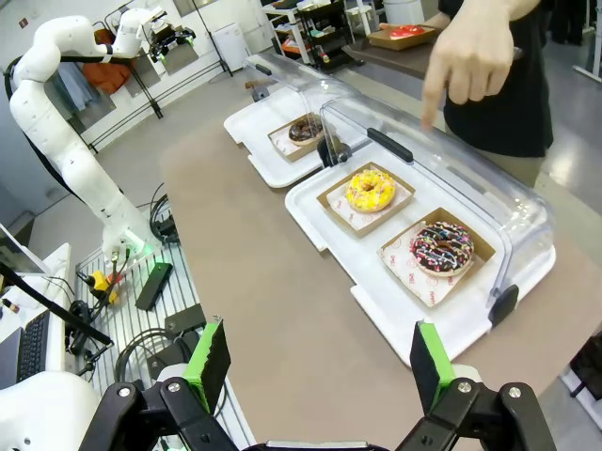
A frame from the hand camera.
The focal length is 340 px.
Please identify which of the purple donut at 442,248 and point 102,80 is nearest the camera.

Closer: the purple donut at 442,248

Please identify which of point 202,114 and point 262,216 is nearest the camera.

Closer: point 262,216

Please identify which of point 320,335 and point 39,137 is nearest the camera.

Closer: point 320,335

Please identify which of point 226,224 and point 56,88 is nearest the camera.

Closer: point 226,224

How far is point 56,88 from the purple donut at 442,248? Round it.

About 412 cm apart.

